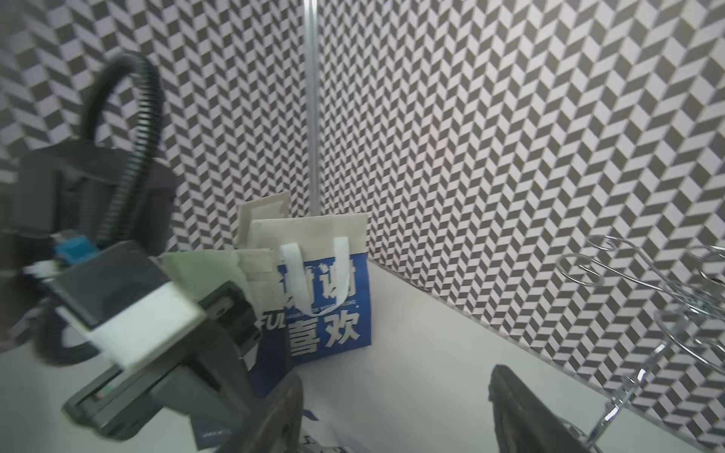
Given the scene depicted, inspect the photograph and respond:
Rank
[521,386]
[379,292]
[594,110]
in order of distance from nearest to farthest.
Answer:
[521,386]
[594,110]
[379,292]

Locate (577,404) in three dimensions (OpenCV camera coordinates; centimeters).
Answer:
(40.9, 32.4, 51.8)

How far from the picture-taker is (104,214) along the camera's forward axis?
0.164 meters

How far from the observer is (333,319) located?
1.522 feet

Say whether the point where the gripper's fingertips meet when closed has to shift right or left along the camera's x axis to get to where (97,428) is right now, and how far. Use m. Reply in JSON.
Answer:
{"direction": "left", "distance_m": 0.164}

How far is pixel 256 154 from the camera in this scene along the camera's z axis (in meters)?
0.699

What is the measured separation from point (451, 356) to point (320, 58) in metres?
0.803

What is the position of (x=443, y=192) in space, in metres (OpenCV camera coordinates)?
(0.160, -0.093, 0.603)

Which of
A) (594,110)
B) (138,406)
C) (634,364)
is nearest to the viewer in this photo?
(138,406)

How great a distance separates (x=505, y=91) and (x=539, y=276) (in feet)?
1.147

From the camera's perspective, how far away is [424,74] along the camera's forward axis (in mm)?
547

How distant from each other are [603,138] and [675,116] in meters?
0.079

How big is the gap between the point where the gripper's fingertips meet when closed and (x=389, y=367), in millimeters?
472

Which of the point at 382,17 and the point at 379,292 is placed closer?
the point at 382,17

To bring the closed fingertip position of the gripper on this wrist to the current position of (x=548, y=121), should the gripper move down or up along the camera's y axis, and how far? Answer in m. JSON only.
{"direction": "up", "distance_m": 0.238}

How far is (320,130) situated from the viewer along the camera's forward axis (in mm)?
791

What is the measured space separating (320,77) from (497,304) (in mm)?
745

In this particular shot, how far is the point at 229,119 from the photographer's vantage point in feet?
2.034

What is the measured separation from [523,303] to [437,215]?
0.868ft

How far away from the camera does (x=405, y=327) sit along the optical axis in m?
0.621

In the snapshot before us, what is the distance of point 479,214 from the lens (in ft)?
1.867

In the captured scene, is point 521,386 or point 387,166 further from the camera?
point 387,166

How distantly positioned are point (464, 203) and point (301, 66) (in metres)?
0.572

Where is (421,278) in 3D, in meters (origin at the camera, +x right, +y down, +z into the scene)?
(0.126, 0.116, 0.716)

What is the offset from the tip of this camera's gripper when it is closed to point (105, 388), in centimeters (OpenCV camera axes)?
(-16.3, 3.2, 5.3)

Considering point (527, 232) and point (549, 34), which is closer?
point (549, 34)

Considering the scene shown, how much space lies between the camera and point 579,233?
18.47 inches
